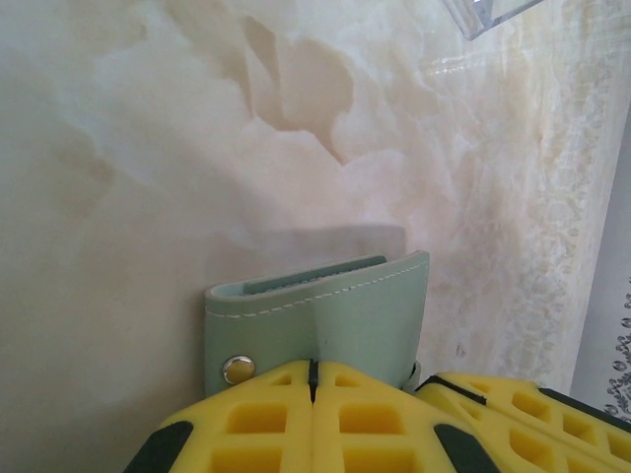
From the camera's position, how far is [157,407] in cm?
8.1

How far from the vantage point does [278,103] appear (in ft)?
0.306

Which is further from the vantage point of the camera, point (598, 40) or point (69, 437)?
point (598, 40)

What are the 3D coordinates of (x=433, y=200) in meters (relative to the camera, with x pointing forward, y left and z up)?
(0.157, -0.051, 0.016)

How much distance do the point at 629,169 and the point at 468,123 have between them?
555 millimetres

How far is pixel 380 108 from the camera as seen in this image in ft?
0.403

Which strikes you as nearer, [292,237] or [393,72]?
[292,237]

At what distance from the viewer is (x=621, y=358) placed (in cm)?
51.5

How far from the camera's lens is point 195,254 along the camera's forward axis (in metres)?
0.083

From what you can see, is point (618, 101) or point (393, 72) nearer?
point (393, 72)

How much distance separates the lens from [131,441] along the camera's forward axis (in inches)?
3.07

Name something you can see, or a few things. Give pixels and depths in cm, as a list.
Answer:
- small round metal snap (237, 370): 8.1 cm

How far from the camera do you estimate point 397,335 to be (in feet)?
0.390

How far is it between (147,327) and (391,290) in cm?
6.6

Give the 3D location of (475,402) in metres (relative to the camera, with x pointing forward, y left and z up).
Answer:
(0.106, -0.046, -0.045)

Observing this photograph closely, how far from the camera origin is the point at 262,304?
0.267ft

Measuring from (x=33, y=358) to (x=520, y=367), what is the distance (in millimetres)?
325
